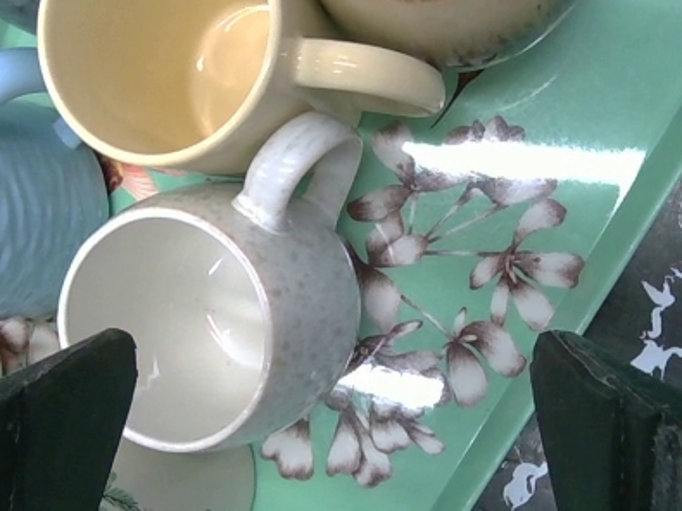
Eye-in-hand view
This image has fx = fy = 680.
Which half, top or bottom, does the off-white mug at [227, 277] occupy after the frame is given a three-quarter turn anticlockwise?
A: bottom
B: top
B
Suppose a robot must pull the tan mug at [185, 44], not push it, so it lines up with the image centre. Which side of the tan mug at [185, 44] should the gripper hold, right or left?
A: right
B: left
A
